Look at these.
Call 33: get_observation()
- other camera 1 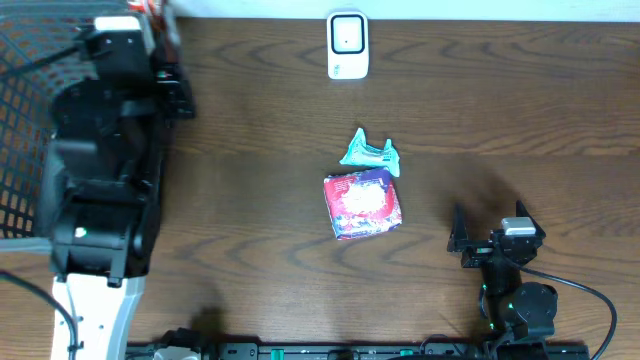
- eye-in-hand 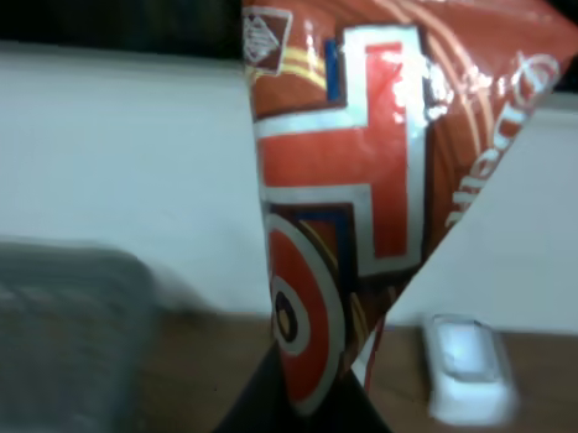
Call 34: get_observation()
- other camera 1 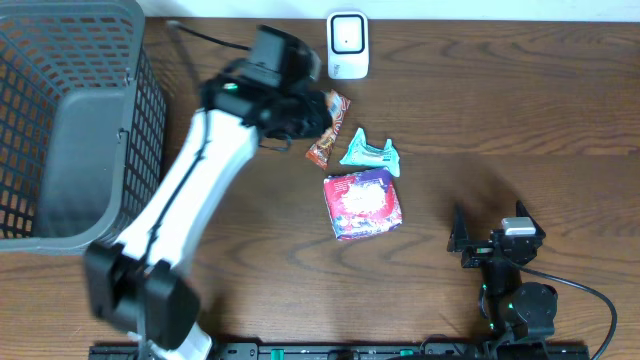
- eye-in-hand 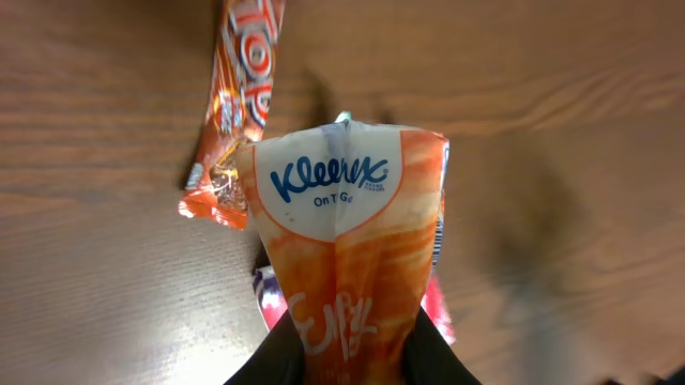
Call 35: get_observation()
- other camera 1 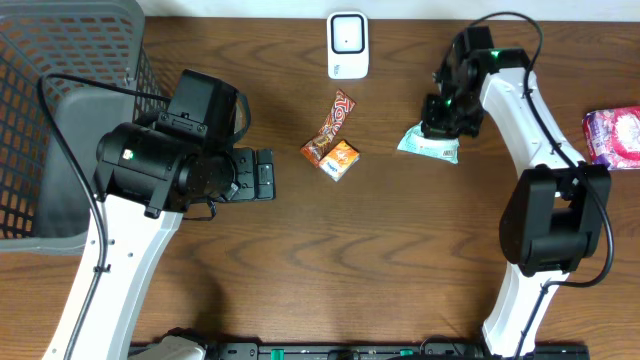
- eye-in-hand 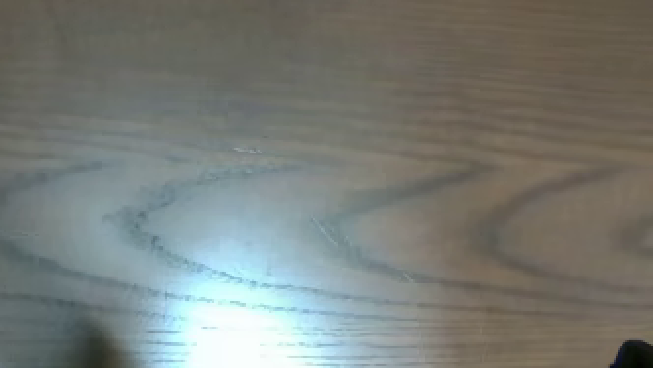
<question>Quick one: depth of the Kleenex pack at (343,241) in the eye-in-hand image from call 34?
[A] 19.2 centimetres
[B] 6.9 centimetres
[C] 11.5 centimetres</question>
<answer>[B]</answer>
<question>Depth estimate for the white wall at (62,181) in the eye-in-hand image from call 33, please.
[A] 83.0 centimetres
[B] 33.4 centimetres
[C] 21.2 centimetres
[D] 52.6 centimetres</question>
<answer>[D]</answer>
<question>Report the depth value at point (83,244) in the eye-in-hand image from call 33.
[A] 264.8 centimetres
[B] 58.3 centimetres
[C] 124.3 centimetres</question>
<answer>[B]</answer>
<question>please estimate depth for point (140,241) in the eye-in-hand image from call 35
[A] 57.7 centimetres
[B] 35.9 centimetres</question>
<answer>[B]</answer>
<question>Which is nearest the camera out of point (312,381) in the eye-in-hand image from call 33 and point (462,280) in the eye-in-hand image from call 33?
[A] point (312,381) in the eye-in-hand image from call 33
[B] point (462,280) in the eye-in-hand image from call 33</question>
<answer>[A]</answer>
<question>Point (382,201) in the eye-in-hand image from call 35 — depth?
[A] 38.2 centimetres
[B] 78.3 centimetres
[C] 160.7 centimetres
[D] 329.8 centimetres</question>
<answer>[A]</answer>
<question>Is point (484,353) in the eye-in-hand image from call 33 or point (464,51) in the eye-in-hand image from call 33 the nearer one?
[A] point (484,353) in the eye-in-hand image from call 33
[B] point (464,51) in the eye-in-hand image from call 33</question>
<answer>[B]</answer>
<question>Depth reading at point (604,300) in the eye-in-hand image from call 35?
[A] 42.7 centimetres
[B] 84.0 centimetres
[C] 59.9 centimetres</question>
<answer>[A]</answer>
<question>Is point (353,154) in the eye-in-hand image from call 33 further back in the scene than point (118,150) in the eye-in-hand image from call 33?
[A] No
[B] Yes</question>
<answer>[A]</answer>
